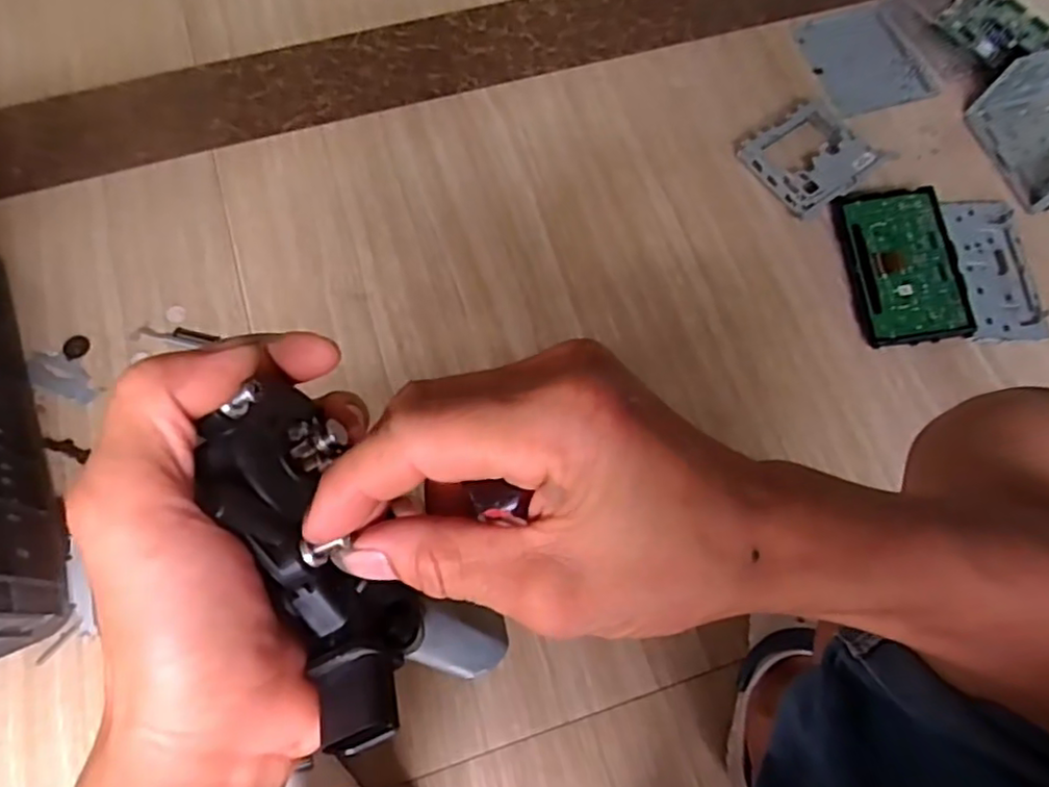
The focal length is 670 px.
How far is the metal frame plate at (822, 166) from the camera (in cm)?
85.0
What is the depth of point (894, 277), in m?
0.786
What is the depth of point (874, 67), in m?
0.905
